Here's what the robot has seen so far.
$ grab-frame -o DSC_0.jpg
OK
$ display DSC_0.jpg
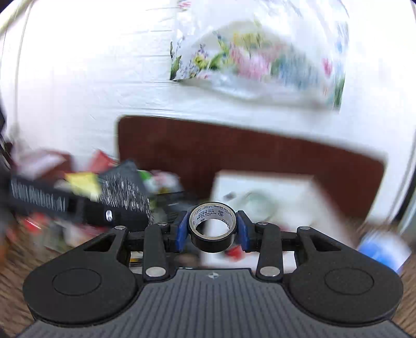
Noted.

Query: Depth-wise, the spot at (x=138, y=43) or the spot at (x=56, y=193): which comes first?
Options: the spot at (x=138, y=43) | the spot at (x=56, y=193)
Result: the spot at (x=56, y=193)
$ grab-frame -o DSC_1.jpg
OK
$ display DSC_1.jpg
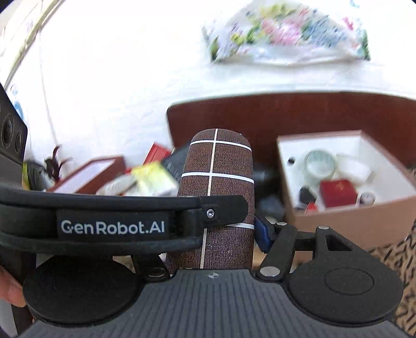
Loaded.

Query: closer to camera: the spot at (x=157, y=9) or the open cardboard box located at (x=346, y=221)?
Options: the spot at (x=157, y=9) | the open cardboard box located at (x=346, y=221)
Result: the open cardboard box located at (x=346, y=221)
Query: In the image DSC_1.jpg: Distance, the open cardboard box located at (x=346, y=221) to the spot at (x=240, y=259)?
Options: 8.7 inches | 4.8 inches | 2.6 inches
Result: 8.7 inches
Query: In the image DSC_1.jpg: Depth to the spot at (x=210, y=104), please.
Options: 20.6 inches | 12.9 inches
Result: 20.6 inches
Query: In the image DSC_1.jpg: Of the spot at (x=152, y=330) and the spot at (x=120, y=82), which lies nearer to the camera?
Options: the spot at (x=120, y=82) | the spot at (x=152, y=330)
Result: the spot at (x=152, y=330)
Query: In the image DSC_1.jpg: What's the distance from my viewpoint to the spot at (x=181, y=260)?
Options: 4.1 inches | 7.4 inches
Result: 4.1 inches
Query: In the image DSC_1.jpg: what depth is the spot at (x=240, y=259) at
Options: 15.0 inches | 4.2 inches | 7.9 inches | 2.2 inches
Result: 4.2 inches
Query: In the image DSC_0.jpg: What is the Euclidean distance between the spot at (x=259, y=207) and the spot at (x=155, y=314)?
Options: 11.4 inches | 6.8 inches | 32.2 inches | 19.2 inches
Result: 19.2 inches
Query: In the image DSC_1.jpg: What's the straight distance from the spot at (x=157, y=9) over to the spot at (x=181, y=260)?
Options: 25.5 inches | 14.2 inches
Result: 25.5 inches
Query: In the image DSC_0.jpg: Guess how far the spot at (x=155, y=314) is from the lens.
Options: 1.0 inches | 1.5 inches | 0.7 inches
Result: 1.5 inches
